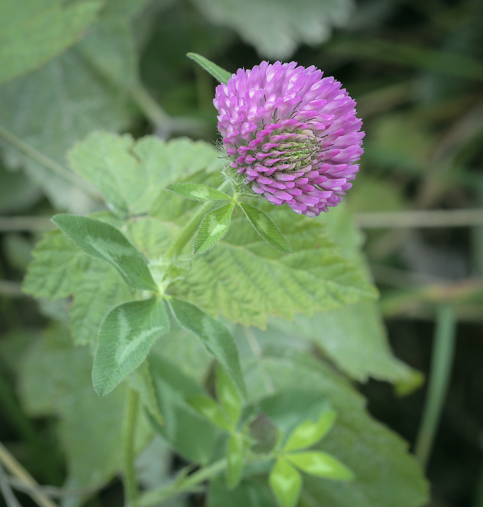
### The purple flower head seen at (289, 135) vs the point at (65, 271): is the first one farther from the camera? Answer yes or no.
no

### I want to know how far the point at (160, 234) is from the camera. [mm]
167

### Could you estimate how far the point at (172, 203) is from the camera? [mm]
167

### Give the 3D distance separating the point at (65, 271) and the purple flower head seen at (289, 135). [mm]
61

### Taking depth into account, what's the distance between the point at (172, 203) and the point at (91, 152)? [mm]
26

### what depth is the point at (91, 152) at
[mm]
177

